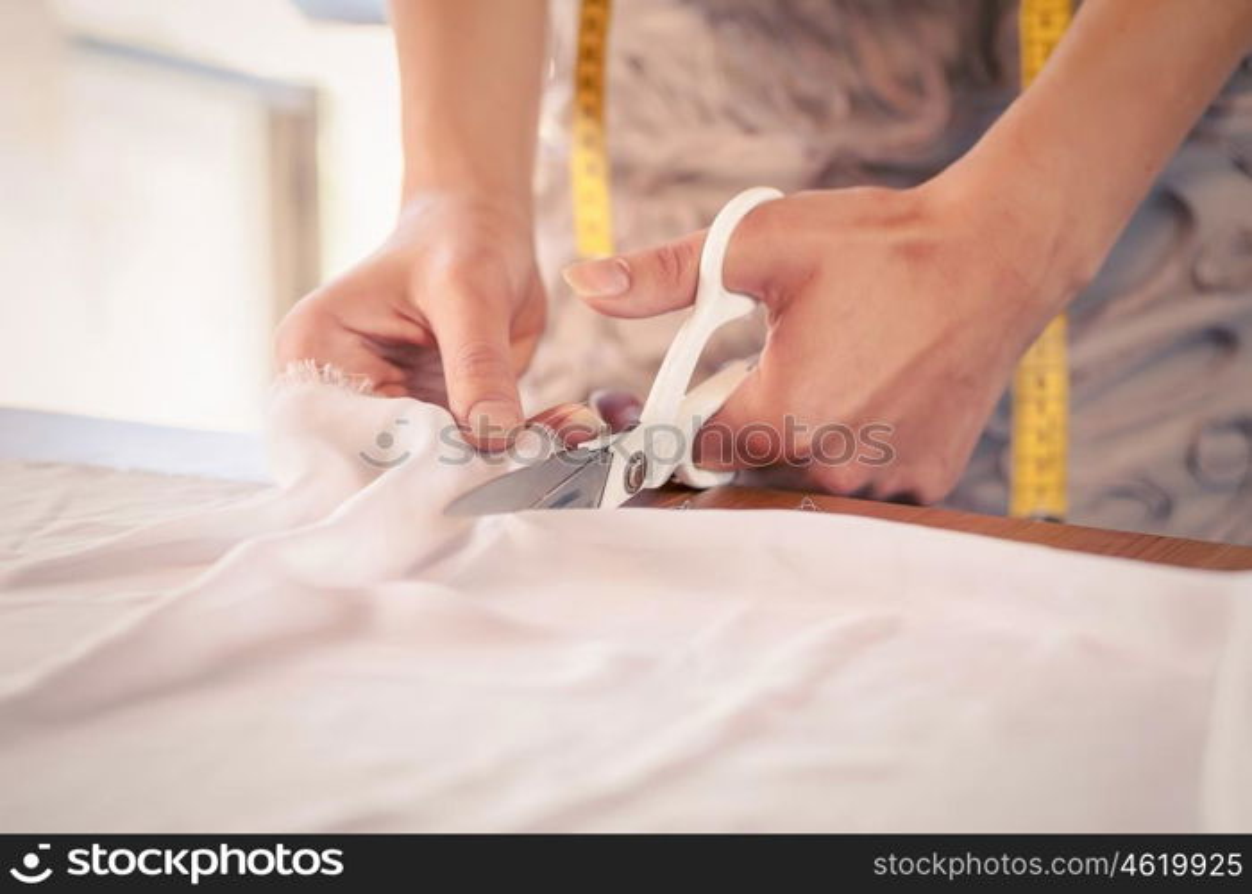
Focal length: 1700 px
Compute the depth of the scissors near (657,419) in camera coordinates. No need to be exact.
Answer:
0.56 m
